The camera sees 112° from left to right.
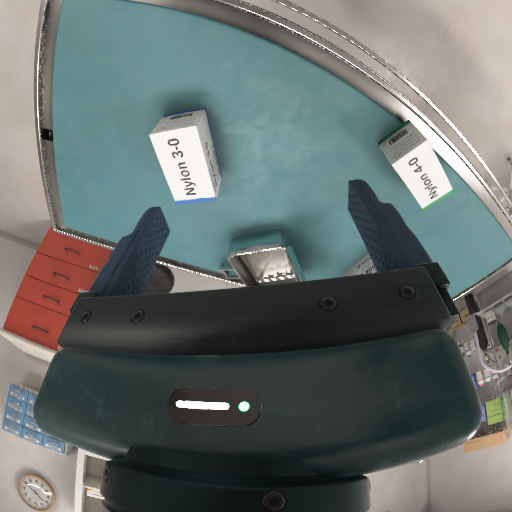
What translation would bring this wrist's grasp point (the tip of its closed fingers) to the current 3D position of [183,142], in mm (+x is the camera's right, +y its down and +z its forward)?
(-83, -103, 128)

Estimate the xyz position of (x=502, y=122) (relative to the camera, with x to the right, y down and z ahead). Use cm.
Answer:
(135.1, -73.2, 84.4)

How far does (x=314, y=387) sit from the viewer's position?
1.74 inches

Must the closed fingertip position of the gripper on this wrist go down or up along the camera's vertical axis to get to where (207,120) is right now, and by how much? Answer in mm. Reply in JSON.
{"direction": "up", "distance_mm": 146}

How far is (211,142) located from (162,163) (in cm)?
7.3

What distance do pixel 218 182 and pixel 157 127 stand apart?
12.0 centimetres

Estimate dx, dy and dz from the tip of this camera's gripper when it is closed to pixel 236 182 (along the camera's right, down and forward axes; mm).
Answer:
(-29, -86, 248)

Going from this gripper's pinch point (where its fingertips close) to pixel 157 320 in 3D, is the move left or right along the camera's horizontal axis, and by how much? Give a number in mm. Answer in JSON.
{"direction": "left", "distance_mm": 24}

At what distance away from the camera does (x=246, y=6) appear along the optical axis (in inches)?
7.58

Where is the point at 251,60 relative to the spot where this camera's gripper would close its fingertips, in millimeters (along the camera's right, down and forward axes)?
(-4, -199, 97)

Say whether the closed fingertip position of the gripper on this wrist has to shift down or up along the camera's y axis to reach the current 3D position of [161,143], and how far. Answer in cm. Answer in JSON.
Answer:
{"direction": "up", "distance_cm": 10.4}

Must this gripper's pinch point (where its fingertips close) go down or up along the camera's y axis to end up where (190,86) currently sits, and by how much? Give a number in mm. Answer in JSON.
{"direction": "up", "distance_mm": 182}

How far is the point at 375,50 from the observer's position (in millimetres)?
754

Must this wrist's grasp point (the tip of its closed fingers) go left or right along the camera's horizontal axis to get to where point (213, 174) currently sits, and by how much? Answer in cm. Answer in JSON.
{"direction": "left", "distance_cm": 5.5}

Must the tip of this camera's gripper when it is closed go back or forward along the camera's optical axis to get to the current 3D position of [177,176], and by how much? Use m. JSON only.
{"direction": "forward", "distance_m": 0.168}

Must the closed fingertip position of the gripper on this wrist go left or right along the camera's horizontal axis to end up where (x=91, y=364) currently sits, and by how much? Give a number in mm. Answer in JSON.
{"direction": "left", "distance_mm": 40}

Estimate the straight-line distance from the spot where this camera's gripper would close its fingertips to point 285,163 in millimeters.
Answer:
246

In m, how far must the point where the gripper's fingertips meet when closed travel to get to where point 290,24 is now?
0.238

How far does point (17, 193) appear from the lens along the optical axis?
134.3cm

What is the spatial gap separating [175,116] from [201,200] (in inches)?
4.76
